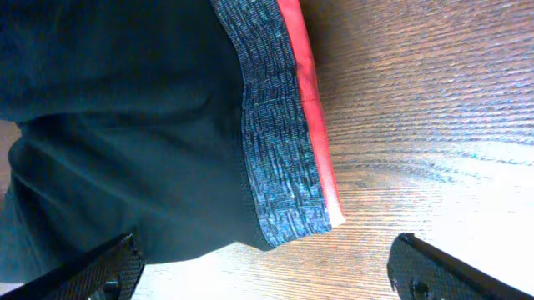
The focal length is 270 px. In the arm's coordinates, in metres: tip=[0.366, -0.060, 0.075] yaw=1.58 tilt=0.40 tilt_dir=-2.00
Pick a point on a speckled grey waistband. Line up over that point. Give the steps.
Speckled grey waistband: at (284, 180)
Where the gripper would land: (295, 198)
Error right in the picture ≈ -0.006 m
Error up in the picture ≈ 0.008 m
Picture right, in the arm's axes = (cos(yaw), sin(yaw)) = (cos(1.58), sin(1.58)) = (-0.009, 1.000)
Picture up, in the arm's axes = (-sin(yaw), cos(yaw)) = (-1.000, -0.009)
Move = error right × picture right + error up × picture up = -0.006 × (-0.009, 1.000) + 0.008 × (-1.000, -0.009) = (-0.008, -0.006) m
New position = tip + move = (0.366, -0.060) + (-0.008, -0.006) = (0.358, -0.066) m
Length of the move = √((-0.008)² + (-0.006)²) = 0.010 m
Lined up before the move (within 0.02 m)? 0.010 < 0.02, so yes
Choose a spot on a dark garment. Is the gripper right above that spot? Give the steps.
Dark garment: at (127, 94)
Where the gripper would land: (295, 198)
Error right in the picture ≈ -0.128 m
Error up in the picture ≈ 0.046 m
Picture right, in the arm's axes = (cos(yaw), sin(yaw)) = (cos(1.58), sin(1.58)) = (-0.009, 1.000)
Picture up, in the arm's axes = (-sin(yaw), cos(yaw)) = (-1.000, -0.009)
Move = error right × picture right + error up × picture up = -0.128 × (-0.009, 1.000) + 0.046 × (-1.000, -0.009) = (-0.045, -0.128) m
New position = tip + move = (0.366, -0.060) + (-0.045, -0.128) = (0.321, -0.188) m
Length of the move = √((-0.045)² + (-0.128)²) = 0.136 m
Lined up (within 0.02 m)? 0.136 ≥ 0.02, so no
